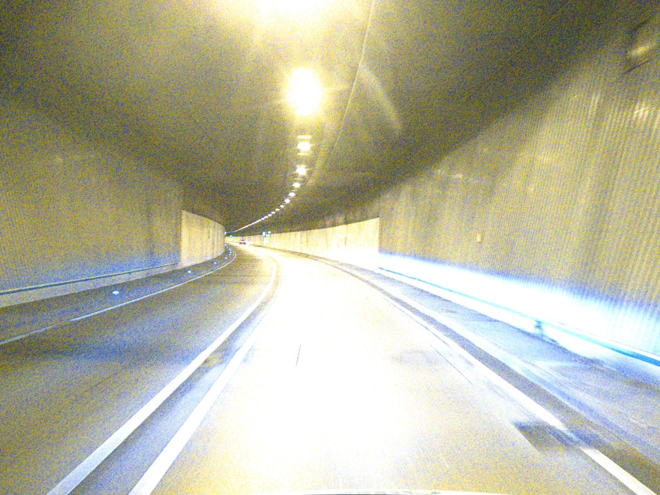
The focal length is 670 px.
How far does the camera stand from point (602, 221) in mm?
8140

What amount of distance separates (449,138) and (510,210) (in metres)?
6.29

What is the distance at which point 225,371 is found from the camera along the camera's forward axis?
8.10 meters

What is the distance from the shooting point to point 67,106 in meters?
15.6

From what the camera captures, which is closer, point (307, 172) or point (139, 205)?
point (139, 205)

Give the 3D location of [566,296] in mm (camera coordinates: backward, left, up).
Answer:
(-9328, -3344, -668)

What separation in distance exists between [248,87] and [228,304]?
5.12 meters

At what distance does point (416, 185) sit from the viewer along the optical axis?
76.0ft

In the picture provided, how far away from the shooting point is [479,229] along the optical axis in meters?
14.5

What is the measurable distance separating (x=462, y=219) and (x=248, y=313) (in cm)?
561

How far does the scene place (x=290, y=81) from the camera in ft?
48.2

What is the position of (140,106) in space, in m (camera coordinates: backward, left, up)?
(-17.18, 4.83, 3.44)

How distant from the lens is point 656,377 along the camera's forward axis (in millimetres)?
6824

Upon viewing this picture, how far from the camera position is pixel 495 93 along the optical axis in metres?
13.4

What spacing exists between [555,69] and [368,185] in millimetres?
27459

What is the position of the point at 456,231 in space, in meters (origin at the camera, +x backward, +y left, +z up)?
(-16.68, -3.20, 0.39)

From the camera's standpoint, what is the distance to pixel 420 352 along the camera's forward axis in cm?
927

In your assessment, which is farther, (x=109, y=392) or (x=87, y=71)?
(x=87, y=71)

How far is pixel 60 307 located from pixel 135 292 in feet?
15.2

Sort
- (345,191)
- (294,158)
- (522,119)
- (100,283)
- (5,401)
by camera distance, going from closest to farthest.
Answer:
(5,401)
(522,119)
(100,283)
(294,158)
(345,191)

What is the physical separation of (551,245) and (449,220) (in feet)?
25.7

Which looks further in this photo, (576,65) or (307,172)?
(307,172)

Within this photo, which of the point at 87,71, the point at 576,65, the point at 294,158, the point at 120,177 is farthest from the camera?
the point at 294,158
